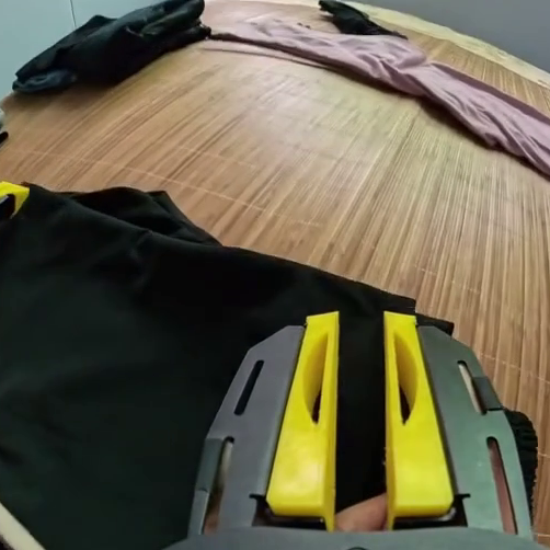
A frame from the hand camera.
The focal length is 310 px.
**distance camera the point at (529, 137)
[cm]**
39.0

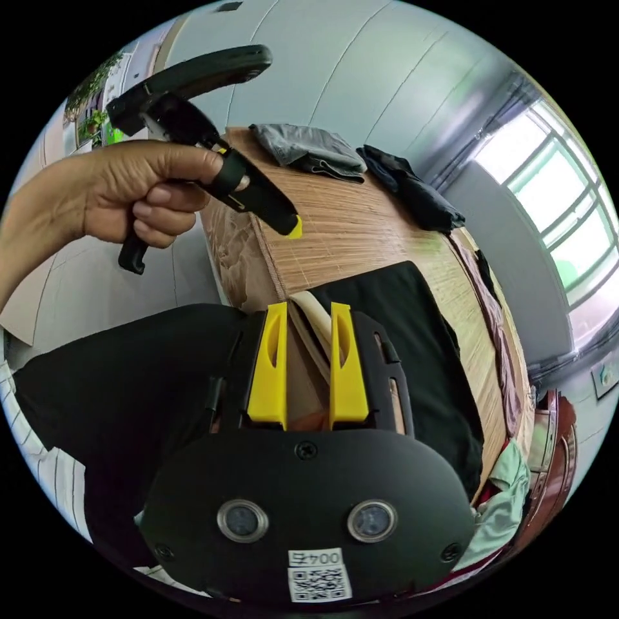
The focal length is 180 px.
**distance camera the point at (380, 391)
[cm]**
6.6

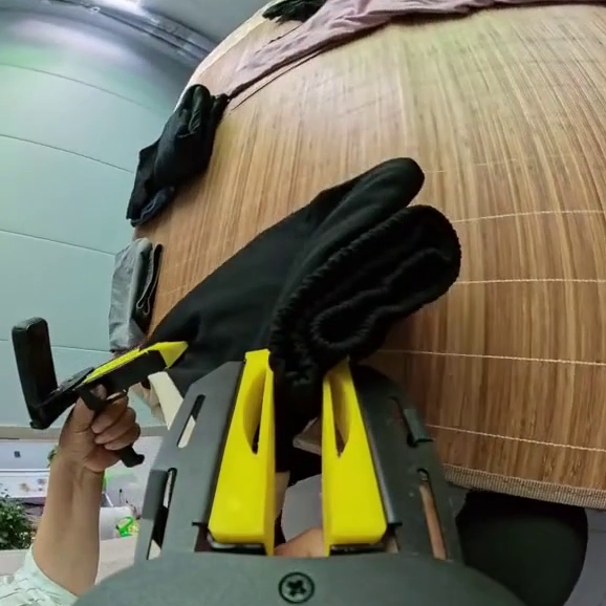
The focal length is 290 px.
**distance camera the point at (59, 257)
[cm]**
129.7

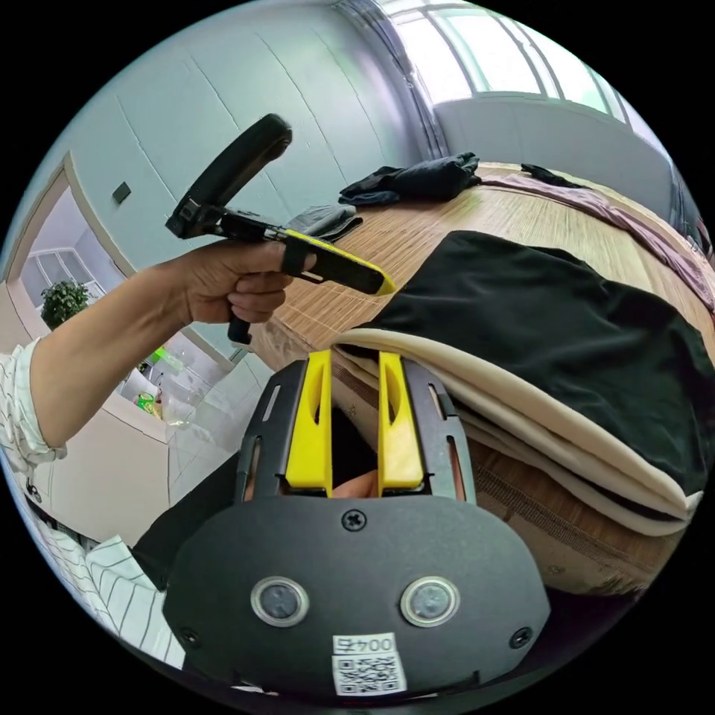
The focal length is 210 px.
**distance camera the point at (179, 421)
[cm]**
144.6

